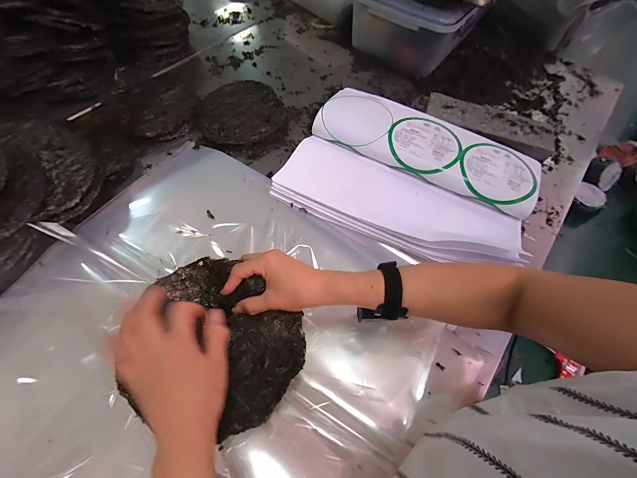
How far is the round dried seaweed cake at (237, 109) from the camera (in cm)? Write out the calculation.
Edge pixels: (196, 115), (287, 115)
Real span ≈ 21.4 cm
Span in pixels = 287 − 196 = 91 px
Focal length ≈ 310 px
Depth = focal length × real span ÷ span in pixels = 310 × 21.4 ÷ 91 = 72.9 cm
